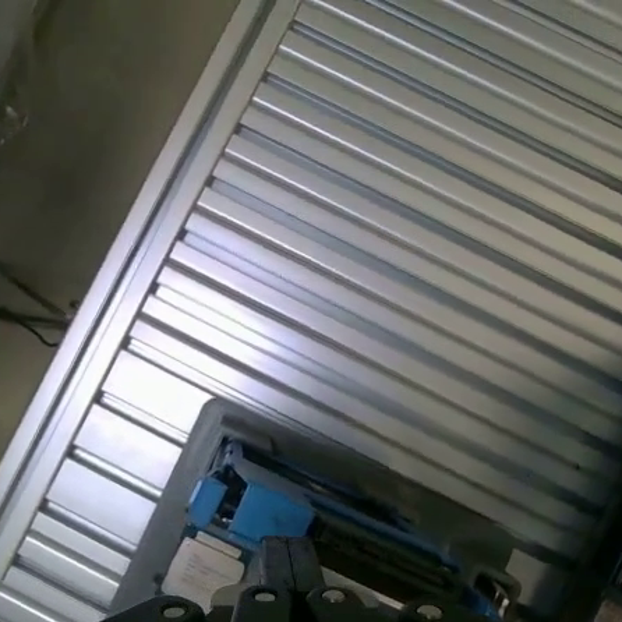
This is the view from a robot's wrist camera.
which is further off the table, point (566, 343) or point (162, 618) point (162, 618)
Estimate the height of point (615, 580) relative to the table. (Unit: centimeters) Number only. 2.2
